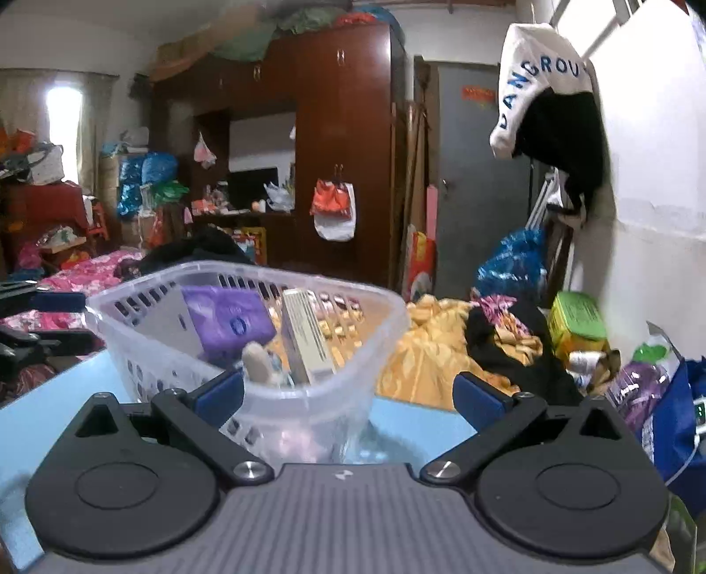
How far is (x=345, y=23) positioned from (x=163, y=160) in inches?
81.92

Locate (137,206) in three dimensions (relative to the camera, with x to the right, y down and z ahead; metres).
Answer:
(-2.104, -0.870, 2.696)

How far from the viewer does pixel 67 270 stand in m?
1.559

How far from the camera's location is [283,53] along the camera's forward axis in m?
2.173

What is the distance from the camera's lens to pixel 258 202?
2792 mm

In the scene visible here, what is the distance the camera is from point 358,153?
2.284 meters

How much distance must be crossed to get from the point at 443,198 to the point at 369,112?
35.05 inches

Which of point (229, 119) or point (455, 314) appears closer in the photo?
point (455, 314)

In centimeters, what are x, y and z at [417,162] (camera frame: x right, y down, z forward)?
(54.7, -107.1, 248.4)

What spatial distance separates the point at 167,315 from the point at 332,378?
6.67 inches

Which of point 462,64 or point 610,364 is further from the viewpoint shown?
point 462,64

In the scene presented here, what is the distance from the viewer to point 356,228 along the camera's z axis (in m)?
2.455

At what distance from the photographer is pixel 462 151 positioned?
230.5 cm

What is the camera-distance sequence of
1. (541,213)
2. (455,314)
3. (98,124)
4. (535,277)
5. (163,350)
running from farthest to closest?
(98,124), (541,213), (535,277), (455,314), (163,350)

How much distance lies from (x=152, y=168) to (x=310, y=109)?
1.627 m

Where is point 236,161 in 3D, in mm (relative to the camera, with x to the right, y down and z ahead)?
(-1193, -1402, 3131)

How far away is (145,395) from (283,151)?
10.109 feet

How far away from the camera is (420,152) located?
2.474 metres

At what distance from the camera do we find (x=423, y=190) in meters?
2.549

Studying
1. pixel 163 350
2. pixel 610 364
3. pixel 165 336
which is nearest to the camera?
pixel 163 350

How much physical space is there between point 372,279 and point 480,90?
1.781 meters

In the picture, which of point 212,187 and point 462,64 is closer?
point 462,64

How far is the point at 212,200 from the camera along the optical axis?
295.2cm
